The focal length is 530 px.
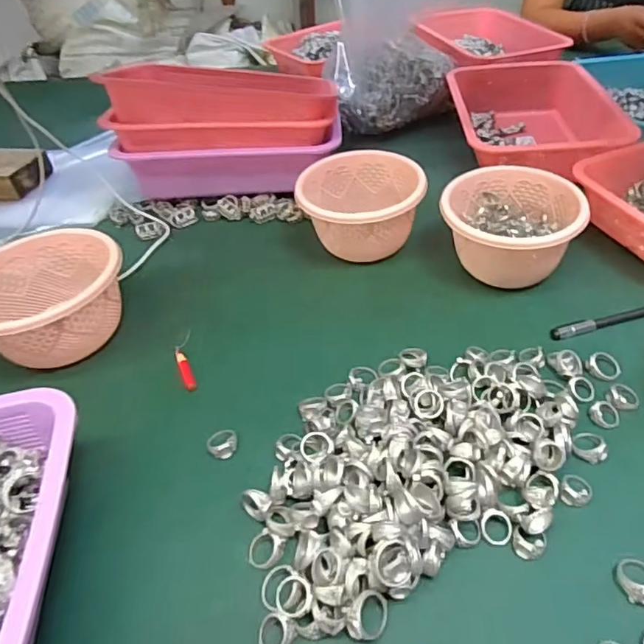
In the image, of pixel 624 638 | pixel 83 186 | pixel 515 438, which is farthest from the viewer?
pixel 83 186

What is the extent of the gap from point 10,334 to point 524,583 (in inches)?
18.57

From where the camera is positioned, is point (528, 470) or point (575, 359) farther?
point (575, 359)

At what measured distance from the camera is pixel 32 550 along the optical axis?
34.5cm

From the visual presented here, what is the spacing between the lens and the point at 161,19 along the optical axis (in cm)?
172.9

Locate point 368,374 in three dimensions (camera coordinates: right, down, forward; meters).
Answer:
(0.045, 0.047, 0.502)

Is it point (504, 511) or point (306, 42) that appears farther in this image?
point (306, 42)

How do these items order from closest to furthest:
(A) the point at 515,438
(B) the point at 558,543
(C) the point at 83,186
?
(B) the point at 558,543 < (A) the point at 515,438 < (C) the point at 83,186

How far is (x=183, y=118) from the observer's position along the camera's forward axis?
0.717m

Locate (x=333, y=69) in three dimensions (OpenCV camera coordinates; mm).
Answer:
(20, -447, 884)

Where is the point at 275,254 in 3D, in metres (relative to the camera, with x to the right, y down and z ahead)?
(-0.056, -0.087, 0.660)

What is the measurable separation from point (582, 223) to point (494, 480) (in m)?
0.270

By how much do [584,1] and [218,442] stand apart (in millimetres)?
1311

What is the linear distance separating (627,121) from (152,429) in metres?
0.683

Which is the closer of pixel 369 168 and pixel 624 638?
pixel 624 638

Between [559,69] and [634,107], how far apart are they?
138 millimetres

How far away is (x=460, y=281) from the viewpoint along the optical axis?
0.592 metres

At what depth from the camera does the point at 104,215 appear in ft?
2.501

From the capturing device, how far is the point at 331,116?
2.240 ft

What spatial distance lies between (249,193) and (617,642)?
0.642 m

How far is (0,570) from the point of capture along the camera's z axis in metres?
0.346

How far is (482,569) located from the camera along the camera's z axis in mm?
369

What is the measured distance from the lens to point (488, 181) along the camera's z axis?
594mm
